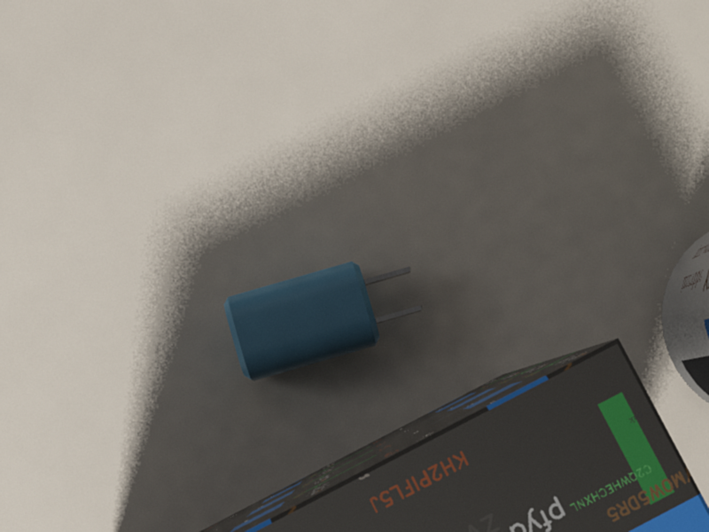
Measured in 3D, the distance from the spot at column 261, row 410 to the charger located at column 306, row 319 is 1.7 inches.
Measured in 3D, the distance from the spot at column 697, row 345 to the spot at column 325, row 342 is 4.4 inches.
Measured in 3D, the distance from the spot at column 366, row 167 to the spot at column 630, row 520 is 9.5 inches.
Measured in 3D, the distance from the spot at column 433, row 473 to the spot at column 670, row 313 is 8.6 inches.
Measured from the camera, the charger located at column 306, row 319 is 18.0 inches away.
Depth comparison of the spot at column 433, row 473 and the spot at column 261, row 410: the farther is the spot at column 261, row 410.
The range from the camera to the spot at column 325, row 342 is 18.0 inches.
The distance between the camera and the spot at column 366, row 167 comes out to 19.3 inches.
